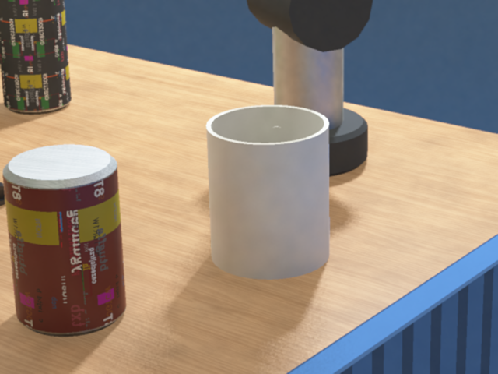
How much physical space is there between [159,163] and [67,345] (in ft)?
1.108

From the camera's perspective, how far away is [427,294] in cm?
71.3

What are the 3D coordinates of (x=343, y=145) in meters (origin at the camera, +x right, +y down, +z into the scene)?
(0.079, -0.035, 1.163)

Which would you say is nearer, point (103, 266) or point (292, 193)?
point (103, 266)

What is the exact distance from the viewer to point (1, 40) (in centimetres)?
133.1

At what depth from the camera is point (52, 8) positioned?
4.322 feet

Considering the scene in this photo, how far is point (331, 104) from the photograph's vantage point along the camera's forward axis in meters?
1.170

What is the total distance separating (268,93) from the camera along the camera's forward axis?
4.563 feet

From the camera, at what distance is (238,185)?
0.966 m

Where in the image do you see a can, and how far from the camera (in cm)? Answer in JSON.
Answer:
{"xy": [65, 239], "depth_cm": 88.3}

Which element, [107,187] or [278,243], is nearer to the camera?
[107,187]

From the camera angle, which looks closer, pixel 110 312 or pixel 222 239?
pixel 110 312

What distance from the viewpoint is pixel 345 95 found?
4.479m

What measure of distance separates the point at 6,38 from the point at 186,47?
3758 millimetres

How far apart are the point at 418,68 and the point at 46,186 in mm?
3953

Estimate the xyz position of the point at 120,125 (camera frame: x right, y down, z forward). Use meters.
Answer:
(-0.121, -0.058, 1.312)

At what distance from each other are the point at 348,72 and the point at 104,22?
1171 millimetres

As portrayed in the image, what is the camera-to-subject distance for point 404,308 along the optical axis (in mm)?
699
